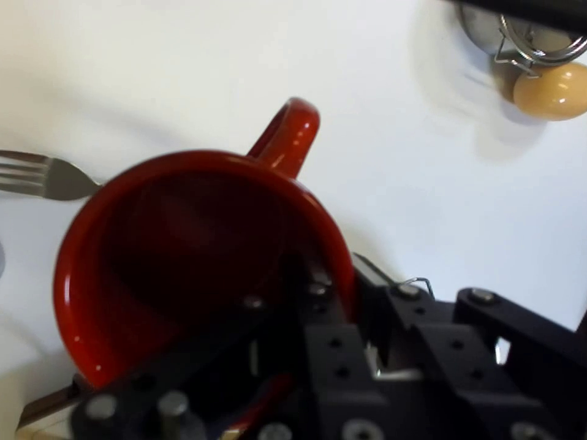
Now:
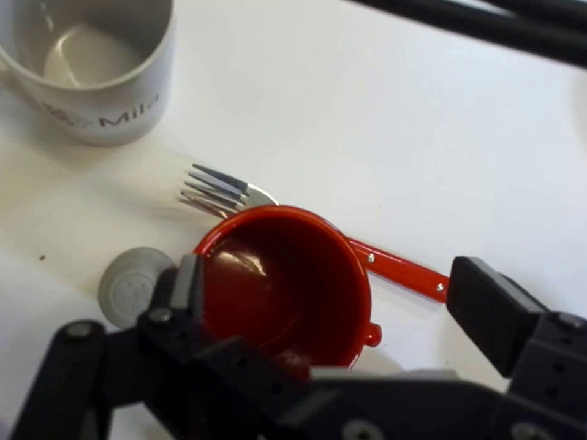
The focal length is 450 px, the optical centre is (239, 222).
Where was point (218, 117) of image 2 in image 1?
[2, 79]
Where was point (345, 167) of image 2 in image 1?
[161, 127]
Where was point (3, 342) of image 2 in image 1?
out of view
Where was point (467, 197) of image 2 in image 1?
hidden
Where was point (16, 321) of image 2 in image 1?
out of view
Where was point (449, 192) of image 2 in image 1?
hidden
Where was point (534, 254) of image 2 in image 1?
[363, 200]
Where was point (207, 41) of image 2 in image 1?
out of view
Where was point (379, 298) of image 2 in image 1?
hidden
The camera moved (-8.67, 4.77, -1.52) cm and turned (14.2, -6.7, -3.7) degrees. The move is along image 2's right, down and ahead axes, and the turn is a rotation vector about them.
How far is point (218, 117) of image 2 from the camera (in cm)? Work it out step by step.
Same point in image 1: (2, 79)
Lens distortion: small
Without the rotation = (2, 79) rotated by (-14.2, 6.7, 3.7) degrees = (80, 187)
Disparity in x = 80 - 218 = -138 px
Pixels from centre = 80 - 239 = -159 px
Depth = (focal length * move right - pixels from centre * move ahead) / disparity = (450 * (-8.67) - (-159) * (-1.52)) / (-138) = (-3901.5 - 241.68) / (-138) = -4143.18 / (-138) = 30.0 cm
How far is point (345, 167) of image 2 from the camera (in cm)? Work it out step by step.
Same point in image 1: (161, 127)
Lens distortion: small
Without the rotation = (161, 127) rotated by (-14.2, 6.7, 3.7) degrees = (218, 237)
Disparity in x = 218 - 345 = -127 px
Pixels from centre = 218 - 239 = -21 px
Depth = (focal length * move right - pixels from centre * move ahead) / disparity = (450 * (-8.67) - (-21) * (-1.52)) / (-127) = (-3901.5 - 31.92) / (-127) = -3933.42 / (-127) = 31.0 cm
